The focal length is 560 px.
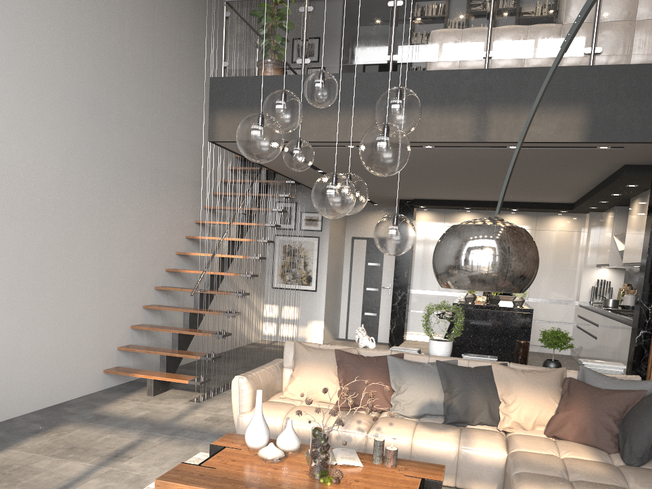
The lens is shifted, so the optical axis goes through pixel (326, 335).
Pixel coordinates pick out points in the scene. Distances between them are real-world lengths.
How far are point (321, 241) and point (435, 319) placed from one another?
2456 mm

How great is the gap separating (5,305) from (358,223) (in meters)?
7.36

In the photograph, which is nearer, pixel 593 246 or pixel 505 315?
pixel 505 315

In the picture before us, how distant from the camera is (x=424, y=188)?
7.85 metres

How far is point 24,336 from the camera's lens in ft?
16.4

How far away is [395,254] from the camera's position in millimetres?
3158

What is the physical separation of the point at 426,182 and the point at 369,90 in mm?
2484

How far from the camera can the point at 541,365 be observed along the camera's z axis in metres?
8.08

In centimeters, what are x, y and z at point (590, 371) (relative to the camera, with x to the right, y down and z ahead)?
(203, 28, 428)

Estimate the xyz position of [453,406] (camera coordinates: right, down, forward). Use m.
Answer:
(0.97, 0.54, 4.25)

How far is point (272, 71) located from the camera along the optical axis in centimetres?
556

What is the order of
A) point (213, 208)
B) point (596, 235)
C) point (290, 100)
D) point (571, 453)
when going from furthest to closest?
point (596, 235)
point (213, 208)
point (571, 453)
point (290, 100)

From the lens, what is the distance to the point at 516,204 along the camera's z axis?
8.76m

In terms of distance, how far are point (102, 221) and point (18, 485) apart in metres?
3.16

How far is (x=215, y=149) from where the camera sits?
808 centimetres

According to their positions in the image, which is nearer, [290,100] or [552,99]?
[290,100]

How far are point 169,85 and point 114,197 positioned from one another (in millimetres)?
1796

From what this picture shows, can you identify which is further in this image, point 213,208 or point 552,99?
point 213,208

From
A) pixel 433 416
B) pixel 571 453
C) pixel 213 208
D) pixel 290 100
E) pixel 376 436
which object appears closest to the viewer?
pixel 290 100

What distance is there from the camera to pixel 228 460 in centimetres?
329

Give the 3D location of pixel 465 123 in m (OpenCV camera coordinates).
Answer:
(1.21, -1.83, 4.82)

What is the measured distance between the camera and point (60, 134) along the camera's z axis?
519cm

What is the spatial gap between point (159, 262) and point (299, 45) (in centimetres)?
311
